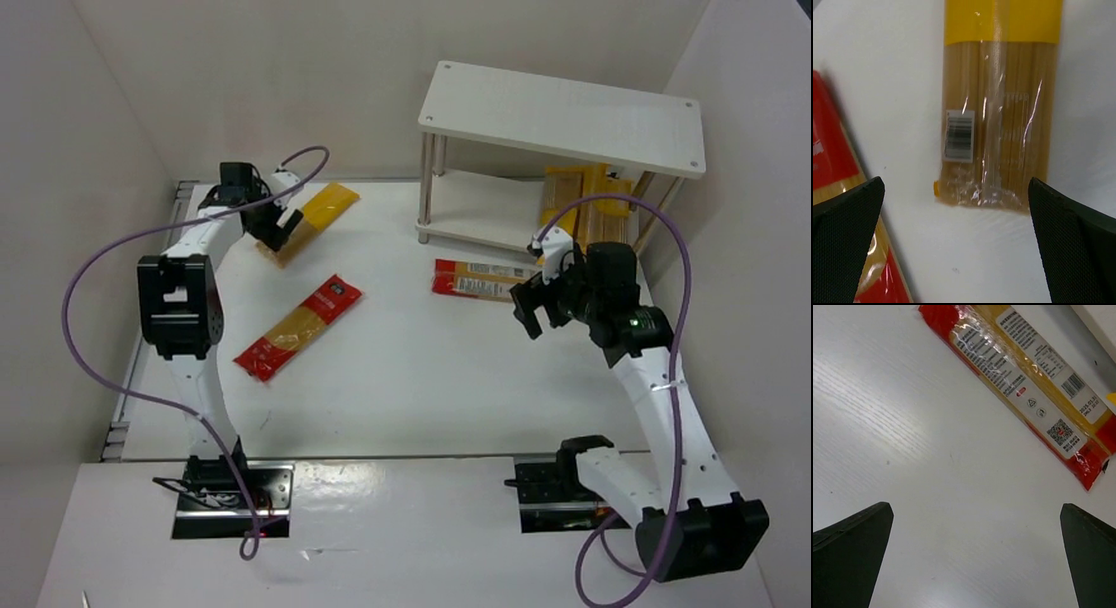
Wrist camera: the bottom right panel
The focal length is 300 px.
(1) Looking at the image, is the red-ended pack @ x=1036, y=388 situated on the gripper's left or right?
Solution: right
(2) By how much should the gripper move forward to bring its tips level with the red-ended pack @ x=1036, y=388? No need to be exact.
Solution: ~21 centimetres
